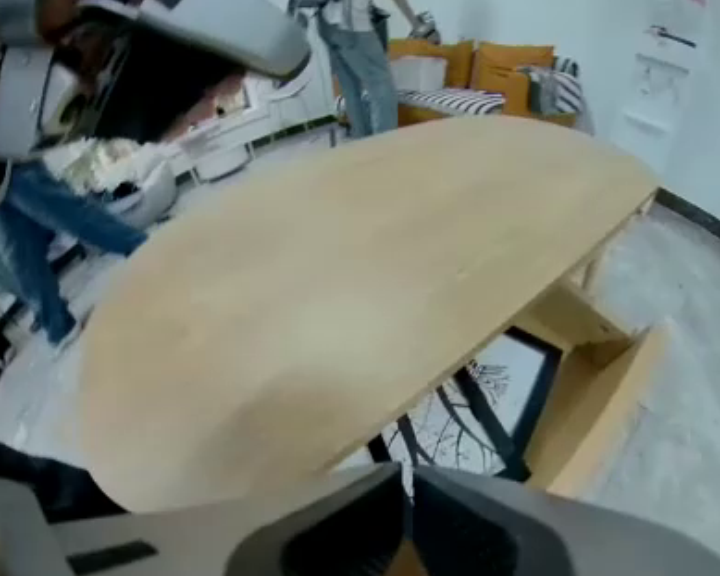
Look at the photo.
Check if the spot at pixel (x=360, y=184) is closer to camera than the spot at pixel (x=254, y=149). Write 1 for yes and 0 for no.

1

Relative to the camera, is the spot at pixel (x=421, y=128) farther off than the spot at pixel (x=245, y=99)? Write 1 for yes and 0 for no.

0

Which is farther away in this picture, the spot at pixel (x=295, y=102) or the spot at pixel (x=657, y=230)?

spot at pixel (x=295, y=102)

What's the camera depth reading for the spot at pixel (x=160, y=325)? Use millimetres. No need to be exact.

254

